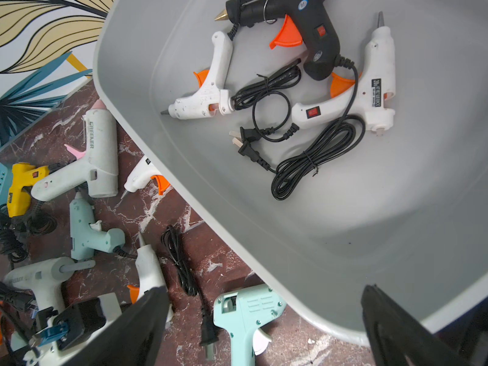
The left/right gap between the gripper fingers and the black glue gun @ [311, 34] measures 52 mm to the right.
The gripper's vertical error to the black glue gun @ [311, 34], expressed in its own frame, is 121 mm up.
For the fingertips to be even with the black glue gun @ [311, 34], the arm must advance 213 mm.
